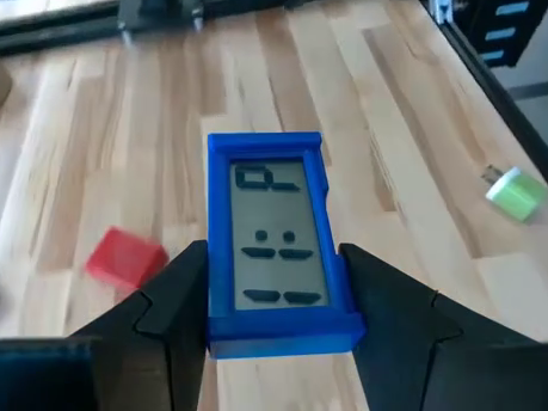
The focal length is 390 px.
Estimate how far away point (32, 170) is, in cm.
44.9
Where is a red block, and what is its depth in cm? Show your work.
Location: (129, 258)
Edge pixels: (117, 286), (136, 237)
Apparent span = sqrt((136 - 117)^2 + (286 - 237)^2) = 53 px
Actual span ≈ 4.5 cm
Depth = focal length * actual span / apparent span = 390 * 4.5 / 53 = 33.1 cm
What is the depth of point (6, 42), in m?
0.583
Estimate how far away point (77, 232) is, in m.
0.390
